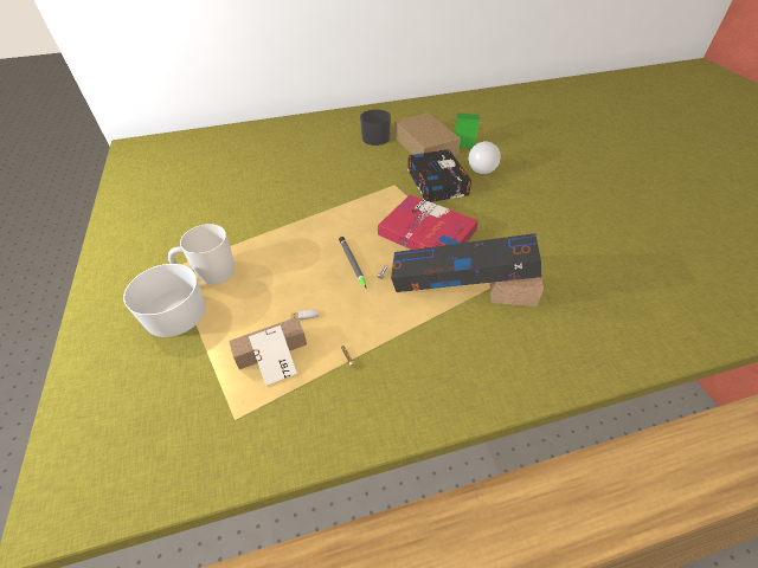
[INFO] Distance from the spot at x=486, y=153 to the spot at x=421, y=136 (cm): 16 centimetres
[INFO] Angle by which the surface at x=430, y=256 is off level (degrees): 15 deg
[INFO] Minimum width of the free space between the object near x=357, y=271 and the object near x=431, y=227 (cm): 6 centimetres
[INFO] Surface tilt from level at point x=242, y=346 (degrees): 1 deg
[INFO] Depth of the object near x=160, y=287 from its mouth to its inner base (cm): 5 centimetres
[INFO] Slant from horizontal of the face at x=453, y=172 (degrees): 0 deg
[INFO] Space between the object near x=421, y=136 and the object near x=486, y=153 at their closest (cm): 5 centimetres
